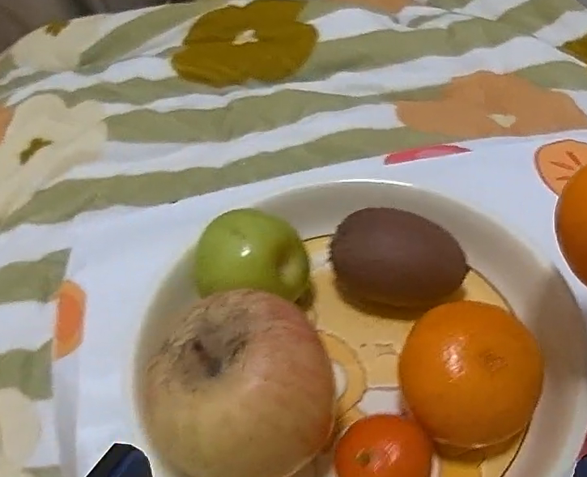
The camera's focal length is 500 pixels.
[request] Where in the image do you see the big apple, and how far from the camera (in m)?
[reply] (238, 391), 0.15 m
[request] Give a pixel on a green apple, and its distance along the optical axis in m.
[reply] (251, 253), 0.21 m
[request] Please give distance of the small mandarin at (382, 463) from the point at (531, 223). Roughly is fine.
[reply] 0.18 m
[request] Locate the plate with one point.
[reply] (562, 330)
